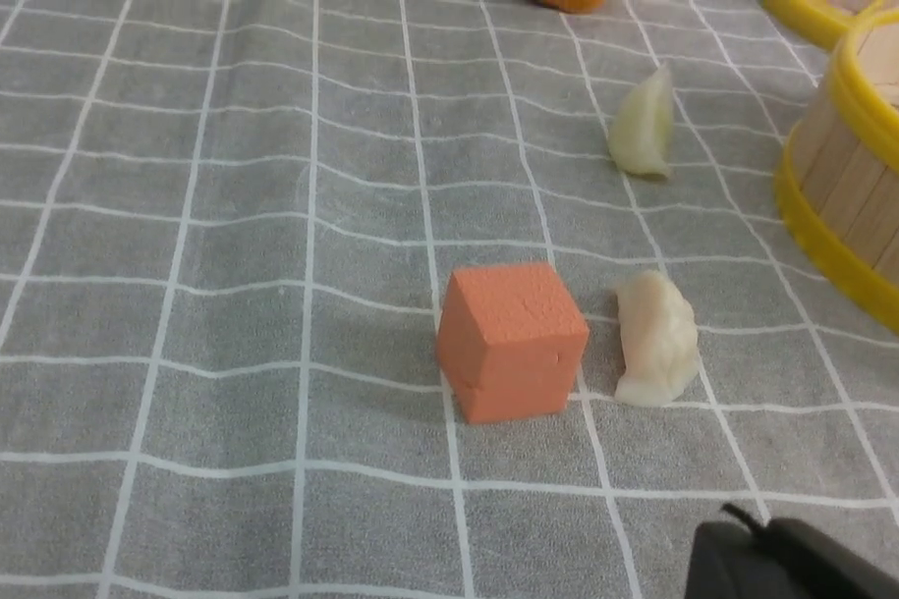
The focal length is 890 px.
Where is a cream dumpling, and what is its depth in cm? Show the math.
Position in the image: (656, 337)
Edge pixels: (620, 338), (698, 339)
Size in pixels = √((698 − 620)² + (339 − 338)²) = 78 px
Actual size ≈ 2.7 cm
Depth = focal length × actual size ÷ size in pixels = 890 × 2.7 ÷ 78 = 30.8 cm
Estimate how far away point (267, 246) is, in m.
0.34
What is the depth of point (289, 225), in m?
0.35
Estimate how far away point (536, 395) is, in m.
0.29
